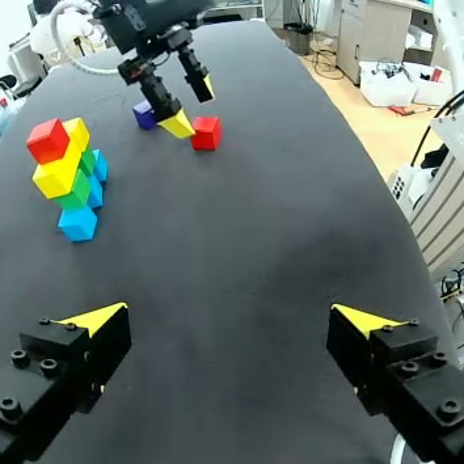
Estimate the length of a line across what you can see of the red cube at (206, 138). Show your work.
Physical size ≈ 4.2 cm
Edge pixels: (206, 117), (206, 150)
Size in pixels = 150 - 117 = 33 px
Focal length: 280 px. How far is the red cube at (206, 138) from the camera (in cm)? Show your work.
Depth = focal length × physical size / size in pixels = 280 × 4.2 / 33 = 35.6 cm
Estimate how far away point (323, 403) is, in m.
0.16
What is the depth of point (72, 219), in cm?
25.8
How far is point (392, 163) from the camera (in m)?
1.33
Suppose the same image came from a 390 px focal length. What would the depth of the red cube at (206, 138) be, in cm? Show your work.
Depth = focal length × physical size / size in pixels = 390 × 4.2 / 33 = 49.6 cm
